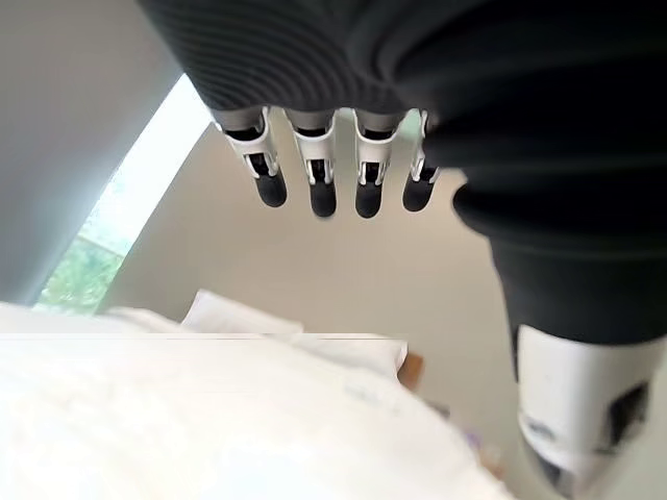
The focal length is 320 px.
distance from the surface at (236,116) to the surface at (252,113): 0.2 inches
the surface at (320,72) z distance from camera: 2.8 inches
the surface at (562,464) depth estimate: 3.6 inches
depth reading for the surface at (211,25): 2.6 inches
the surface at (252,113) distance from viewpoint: 4.2 inches
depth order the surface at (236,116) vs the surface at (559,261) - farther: the surface at (236,116)
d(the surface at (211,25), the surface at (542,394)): 4.5 inches
